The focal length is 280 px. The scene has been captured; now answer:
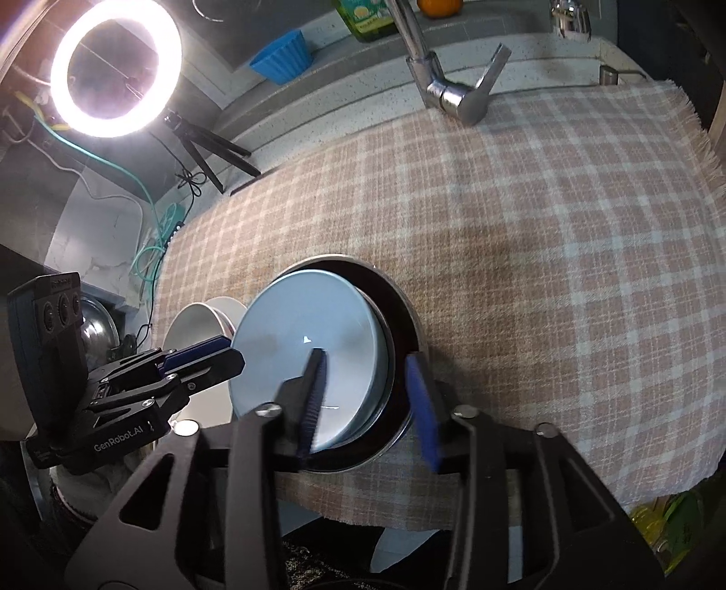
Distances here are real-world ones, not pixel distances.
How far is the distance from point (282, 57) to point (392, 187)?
0.324 metres

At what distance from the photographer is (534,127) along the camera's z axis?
0.723 ft

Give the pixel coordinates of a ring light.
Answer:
[116,68]

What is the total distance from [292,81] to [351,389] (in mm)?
489

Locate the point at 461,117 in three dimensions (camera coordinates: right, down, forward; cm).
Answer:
(10.0, -17.5, 23.9)

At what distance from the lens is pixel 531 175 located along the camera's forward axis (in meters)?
0.211

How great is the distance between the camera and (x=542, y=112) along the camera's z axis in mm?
221

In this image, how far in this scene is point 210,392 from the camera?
27.7cm

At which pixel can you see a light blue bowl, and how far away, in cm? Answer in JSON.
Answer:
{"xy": [299, 354], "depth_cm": 17.6}

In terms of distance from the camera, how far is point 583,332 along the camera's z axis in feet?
0.528

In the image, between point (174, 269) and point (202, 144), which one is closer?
point (202, 144)

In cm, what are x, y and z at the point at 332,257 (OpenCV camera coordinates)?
(-2.2, -2.0, 18.7)

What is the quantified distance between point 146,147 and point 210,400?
59.1cm

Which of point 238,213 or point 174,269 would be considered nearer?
point 238,213

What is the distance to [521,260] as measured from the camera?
0.198m

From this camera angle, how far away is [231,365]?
15.7 centimetres

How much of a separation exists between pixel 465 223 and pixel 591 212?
12.0 centimetres

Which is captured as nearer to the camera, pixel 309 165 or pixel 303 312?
pixel 303 312

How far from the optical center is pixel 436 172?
25.4 cm

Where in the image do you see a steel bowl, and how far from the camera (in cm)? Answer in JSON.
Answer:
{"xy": [409, 313], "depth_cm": 15.3}
